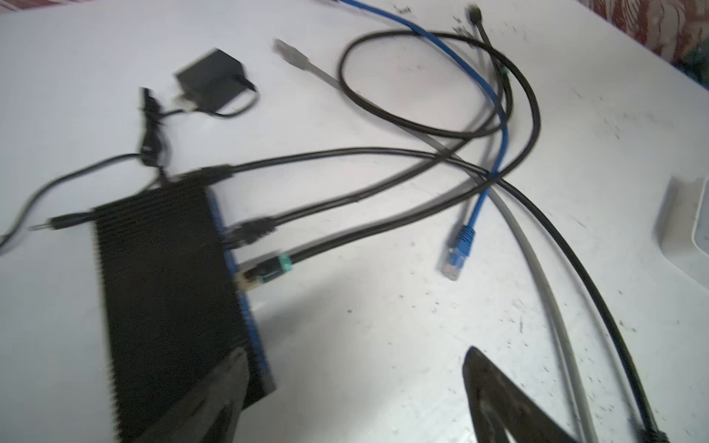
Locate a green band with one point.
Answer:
[286,263]

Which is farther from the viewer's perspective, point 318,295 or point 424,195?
point 424,195

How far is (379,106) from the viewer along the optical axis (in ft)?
0.87

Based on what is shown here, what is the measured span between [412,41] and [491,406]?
0.37 metres

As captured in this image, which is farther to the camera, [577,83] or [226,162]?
[577,83]

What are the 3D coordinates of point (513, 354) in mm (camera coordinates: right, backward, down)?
(113, -176, 91)

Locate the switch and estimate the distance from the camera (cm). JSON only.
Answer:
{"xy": [164, 287], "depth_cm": 14.4}

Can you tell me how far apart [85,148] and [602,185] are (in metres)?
0.48

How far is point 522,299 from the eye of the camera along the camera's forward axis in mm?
194

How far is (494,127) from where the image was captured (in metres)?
0.27

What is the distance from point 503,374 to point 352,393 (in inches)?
4.19

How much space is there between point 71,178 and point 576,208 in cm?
43.6

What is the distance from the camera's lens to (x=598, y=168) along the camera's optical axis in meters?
0.27

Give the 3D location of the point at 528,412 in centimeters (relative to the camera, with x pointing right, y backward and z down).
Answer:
(4.5, -6.4, 4.8)

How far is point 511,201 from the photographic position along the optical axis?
233 mm

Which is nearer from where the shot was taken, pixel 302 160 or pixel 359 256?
pixel 359 256

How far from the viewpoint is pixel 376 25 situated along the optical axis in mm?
331

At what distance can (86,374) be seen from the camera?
14.3 cm

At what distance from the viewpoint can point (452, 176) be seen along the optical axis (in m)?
0.24
